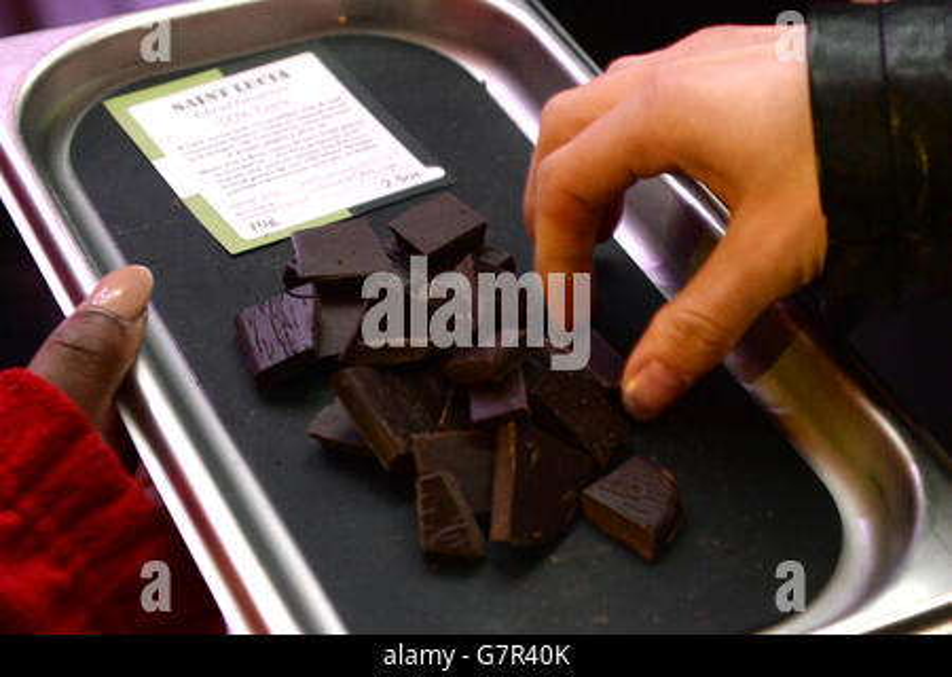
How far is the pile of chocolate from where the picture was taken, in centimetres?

46.6 cm.

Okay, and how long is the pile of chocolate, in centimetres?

13.4 cm.

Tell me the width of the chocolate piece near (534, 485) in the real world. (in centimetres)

3.2 cm.

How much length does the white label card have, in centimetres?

11.7 cm.

